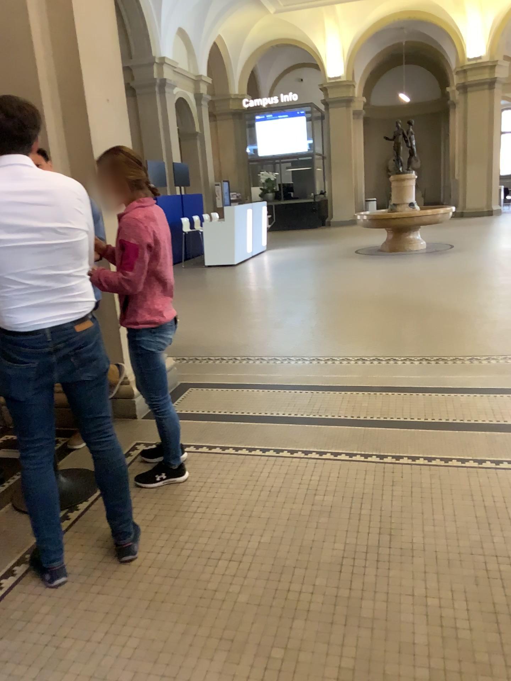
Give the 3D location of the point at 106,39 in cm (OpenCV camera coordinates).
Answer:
(-92, -183, 346)

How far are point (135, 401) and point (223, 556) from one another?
1.55 m

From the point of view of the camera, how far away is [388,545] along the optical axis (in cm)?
228

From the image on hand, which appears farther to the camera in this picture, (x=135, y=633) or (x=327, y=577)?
(x=327, y=577)

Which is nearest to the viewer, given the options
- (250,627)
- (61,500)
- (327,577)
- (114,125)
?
(250,627)

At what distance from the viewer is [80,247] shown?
2027 millimetres

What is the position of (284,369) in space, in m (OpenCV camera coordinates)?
(0.22, 0.25, 4.50)

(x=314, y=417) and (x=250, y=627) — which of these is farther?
(x=314, y=417)

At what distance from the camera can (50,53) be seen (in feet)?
10.8

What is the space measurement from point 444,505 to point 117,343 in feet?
7.86

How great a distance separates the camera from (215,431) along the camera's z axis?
3502mm

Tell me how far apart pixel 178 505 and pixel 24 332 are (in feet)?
3.76

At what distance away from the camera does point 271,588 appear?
2.08 metres

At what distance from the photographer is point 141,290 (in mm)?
2545

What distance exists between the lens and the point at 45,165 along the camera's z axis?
6.61 ft

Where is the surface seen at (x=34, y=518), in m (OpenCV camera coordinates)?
(-0.84, 0.68, 2.15)

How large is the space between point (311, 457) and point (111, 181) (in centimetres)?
174

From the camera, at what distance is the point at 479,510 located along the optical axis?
8.06 feet

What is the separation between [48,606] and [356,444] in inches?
69.3

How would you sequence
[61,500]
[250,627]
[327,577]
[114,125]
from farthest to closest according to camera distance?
1. [114,125]
2. [61,500]
3. [327,577]
4. [250,627]

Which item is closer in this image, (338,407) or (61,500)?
(61,500)

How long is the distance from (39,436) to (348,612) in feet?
4.16

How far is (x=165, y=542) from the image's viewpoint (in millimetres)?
2398
